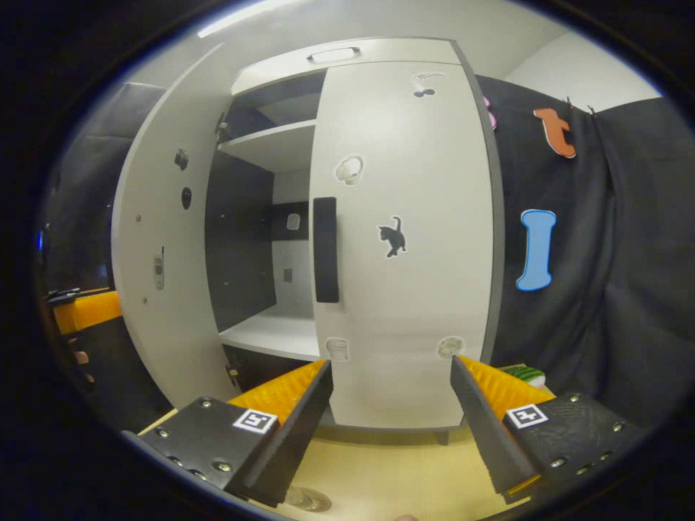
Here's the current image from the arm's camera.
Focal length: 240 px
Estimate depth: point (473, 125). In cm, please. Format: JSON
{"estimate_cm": 23.5}

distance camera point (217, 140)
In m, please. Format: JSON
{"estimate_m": 0.353}

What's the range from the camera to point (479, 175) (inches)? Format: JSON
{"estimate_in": 9.6}

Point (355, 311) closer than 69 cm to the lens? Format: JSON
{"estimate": true}

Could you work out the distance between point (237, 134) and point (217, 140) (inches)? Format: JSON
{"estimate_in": 3.1}

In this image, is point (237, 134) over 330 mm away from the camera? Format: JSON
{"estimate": true}

